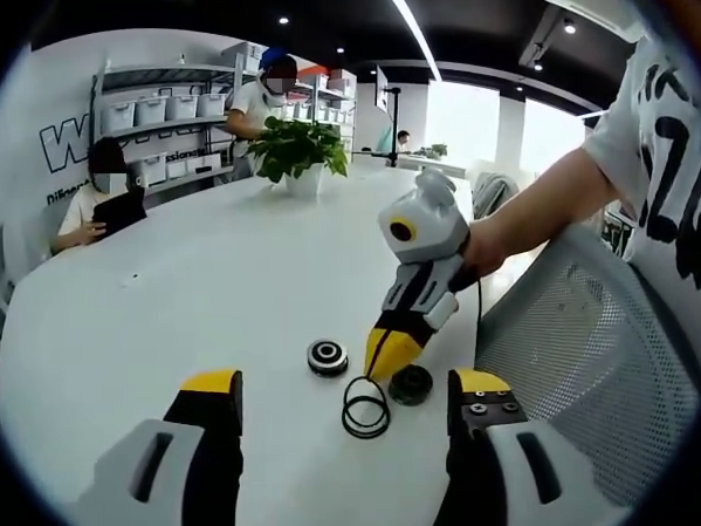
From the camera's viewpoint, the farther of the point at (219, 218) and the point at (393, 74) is the point at (393, 74).
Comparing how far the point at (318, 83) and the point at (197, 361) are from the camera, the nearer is the point at (197, 361).
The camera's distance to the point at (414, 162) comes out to one hundred eighteen inches.
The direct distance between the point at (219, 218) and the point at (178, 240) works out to seven inches.
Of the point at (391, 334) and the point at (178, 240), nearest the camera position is the point at (391, 334).
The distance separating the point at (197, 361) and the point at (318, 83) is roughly one hundred fifty-eight inches.
